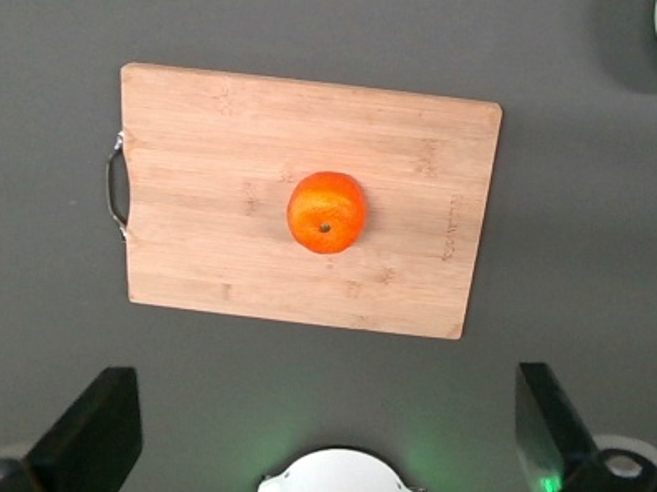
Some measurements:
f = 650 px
Q: Suppose the right arm holds the orange at (x=326, y=205) and the left arm holds the wooden cutting board at (x=220, y=147), each across its width. Which arm has its fingers farther apart, right arm or left arm?
A: Left arm
Q: If a lid made to fit the orange at (x=326, y=205) were put over the wooden cutting board at (x=220, y=147), would it be too small?
A: Yes
